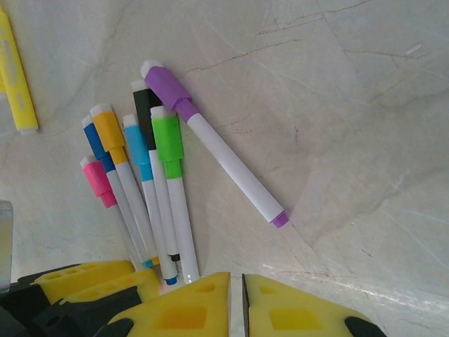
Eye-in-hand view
[request] If the gripper were moved to the right, would it end up farther from the purple-capped pen at (158, 77)? Answer in JSON.
[reply] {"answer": true}
[request] Farther from the gripper's fingertips: the pink cap at (94, 171) or the green pen at (166, 129)? Answer in JSON.
[reply] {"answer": "pink cap"}
[request] Vertically in the frame, which direction is the pink cap at (94, 171) from the yellow pen at (13, 80): down or up? Answer in JSON.
[reply] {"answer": "down"}
[request] Would you say the claw sits to the right of the yellow pen at (13, 80)? Answer in JSON.
[reply] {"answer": true}
[request] For the green pen at (166, 129) to reach the yellow pen at (13, 80), which depth direction relative to the camera is needed: farther or closer? Answer in JSON.
[reply] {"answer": "farther"}
[request] Tell me: is the purple-capped pen at (158, 77) closer to or farther from the camera than the yellow pen at (13, 80)? Answer in JSON.
[reply] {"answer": "closer"}
[request] Toward the purple-capped pen at (158, 77) in the image: is the green pen at (166, 129) moved up or down? Answer in JSON.
[reply] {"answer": "up"}
